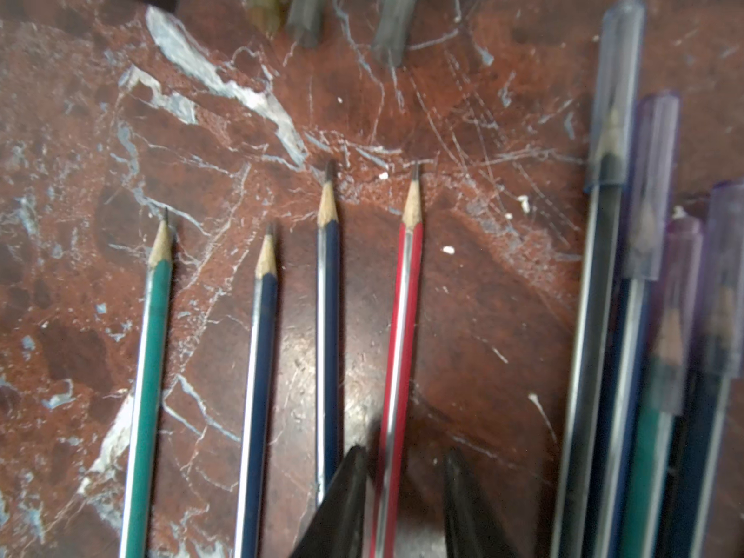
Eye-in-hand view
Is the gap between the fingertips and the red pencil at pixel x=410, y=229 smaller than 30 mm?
Nope.

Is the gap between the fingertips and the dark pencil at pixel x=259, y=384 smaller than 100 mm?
Yep.

